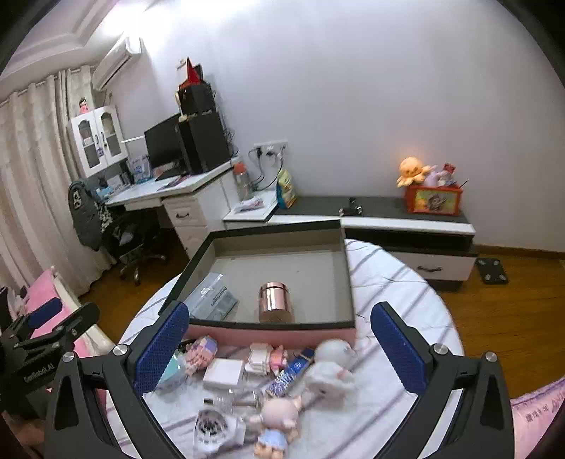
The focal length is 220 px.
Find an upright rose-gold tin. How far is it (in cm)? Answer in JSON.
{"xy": [274, 300], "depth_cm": 28.5}
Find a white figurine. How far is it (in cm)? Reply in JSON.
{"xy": [330, 367], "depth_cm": 19.3}
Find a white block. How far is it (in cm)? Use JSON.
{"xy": [224, 373], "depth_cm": 23.1}
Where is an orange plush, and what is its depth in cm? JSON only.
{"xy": [413, 170], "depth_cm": 94.2}
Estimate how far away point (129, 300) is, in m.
1.471
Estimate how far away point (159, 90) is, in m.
1.320
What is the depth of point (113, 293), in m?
1.581
